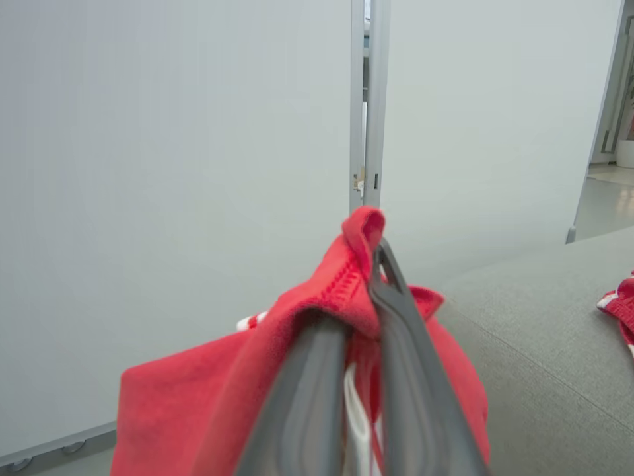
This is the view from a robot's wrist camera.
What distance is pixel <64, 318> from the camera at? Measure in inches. 21.5
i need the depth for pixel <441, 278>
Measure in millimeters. 911
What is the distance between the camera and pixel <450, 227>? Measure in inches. 34.0
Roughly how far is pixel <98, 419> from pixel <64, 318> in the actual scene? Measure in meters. 0.217
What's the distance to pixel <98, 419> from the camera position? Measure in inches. 24.5
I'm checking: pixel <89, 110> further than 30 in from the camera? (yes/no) no
